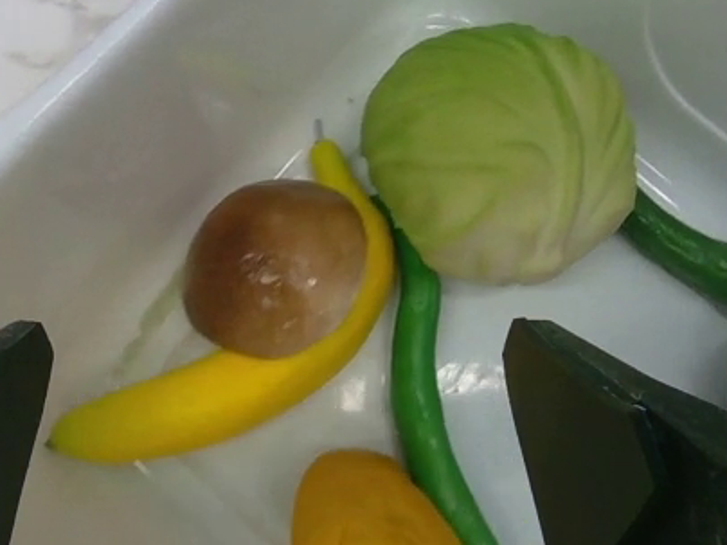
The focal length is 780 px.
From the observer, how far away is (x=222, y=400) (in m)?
0.287

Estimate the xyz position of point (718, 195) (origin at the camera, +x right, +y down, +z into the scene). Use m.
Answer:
(0.149, -0.033, 0.336)

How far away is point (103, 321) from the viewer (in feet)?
1.002

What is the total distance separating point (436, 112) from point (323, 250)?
0.205 ft

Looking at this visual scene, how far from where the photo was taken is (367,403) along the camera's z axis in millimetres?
323

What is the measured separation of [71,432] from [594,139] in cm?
21.8

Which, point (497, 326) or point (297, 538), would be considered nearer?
point (297, 538)

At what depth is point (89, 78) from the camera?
0.189 meters

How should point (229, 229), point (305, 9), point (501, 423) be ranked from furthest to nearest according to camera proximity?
1. point (501, 423)
2. point (229, 229)
3. point (305, 9)

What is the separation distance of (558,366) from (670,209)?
0.802 feet

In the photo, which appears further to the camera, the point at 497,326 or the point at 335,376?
the point at 497,326

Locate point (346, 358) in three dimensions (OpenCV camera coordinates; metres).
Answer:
(-0.007, 0.033, 0.302)

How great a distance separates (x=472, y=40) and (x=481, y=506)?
183mm

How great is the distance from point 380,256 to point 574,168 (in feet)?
0.266

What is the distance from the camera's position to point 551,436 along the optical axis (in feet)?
0.415

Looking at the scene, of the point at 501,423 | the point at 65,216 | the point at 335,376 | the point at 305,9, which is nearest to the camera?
the point at 65,216

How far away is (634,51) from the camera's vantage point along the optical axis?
31.1 centimetres

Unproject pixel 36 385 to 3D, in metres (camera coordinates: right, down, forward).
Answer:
(-0.060, 0.021, 0.141)

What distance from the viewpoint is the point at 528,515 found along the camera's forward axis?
12.74 inches

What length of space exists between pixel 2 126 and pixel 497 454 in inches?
9.01

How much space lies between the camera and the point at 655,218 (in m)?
0.324

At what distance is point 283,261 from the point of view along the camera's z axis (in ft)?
0.902

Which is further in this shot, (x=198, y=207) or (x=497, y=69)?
(x=198, y=207)
